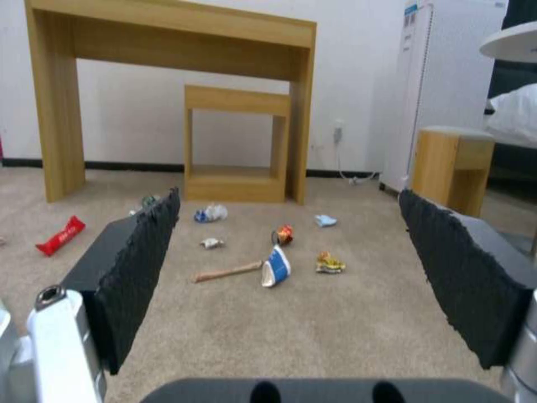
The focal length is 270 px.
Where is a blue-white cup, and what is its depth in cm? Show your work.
Pixel: (277, 267)
Endpoints: (264, 262), (287, 276)
Size in pixels = sqrt((287 - 264)^2 + (276 - 262)^2) = 27 px
Actual size: about 9.5 cm
Distance = focal length * actual size / size in pixels = 270 * 9.5 / 27 = 95.0 cm
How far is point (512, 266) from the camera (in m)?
0.08
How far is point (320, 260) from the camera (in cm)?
101.0
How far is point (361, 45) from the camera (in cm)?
217.0
